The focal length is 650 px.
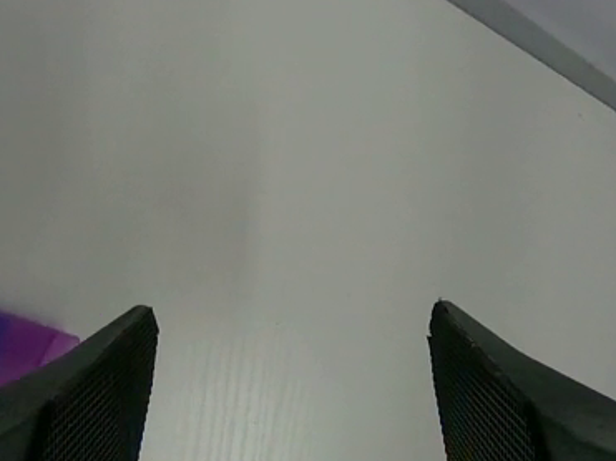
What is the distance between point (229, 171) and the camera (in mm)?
267

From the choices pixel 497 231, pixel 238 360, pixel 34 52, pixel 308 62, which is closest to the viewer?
pixel 34 52

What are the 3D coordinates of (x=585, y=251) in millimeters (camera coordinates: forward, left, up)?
(459, -194, -15)

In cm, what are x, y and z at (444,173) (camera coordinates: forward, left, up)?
(35.7, -7.4, 3.1)

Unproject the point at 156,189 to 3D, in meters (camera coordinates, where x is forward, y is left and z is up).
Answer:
(0.246, 0.057, 0.015)

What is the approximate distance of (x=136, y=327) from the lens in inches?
5.18

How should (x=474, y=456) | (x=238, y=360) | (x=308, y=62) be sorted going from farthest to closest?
1. (x=308, y=62)
2. (x=238, y=360)
3. (x=474, y=456)

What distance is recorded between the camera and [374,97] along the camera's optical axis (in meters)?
0.322

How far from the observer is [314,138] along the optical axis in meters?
0.297

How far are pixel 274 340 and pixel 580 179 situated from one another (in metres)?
0.279

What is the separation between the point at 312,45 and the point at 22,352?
0.180 m

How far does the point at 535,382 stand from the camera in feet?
0.318

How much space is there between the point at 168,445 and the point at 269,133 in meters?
0.134

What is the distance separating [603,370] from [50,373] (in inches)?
18.33

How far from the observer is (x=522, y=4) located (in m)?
0.389

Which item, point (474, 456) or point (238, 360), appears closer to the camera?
point (474, 456)

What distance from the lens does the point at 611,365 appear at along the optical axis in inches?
19.22

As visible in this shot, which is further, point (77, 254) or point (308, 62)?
point (308, 62)

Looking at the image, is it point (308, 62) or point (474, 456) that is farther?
point (308, 62)

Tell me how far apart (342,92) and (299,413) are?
0.493 feet

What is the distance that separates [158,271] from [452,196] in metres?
0.182

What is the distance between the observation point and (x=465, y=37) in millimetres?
369

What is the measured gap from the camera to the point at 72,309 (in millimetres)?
226
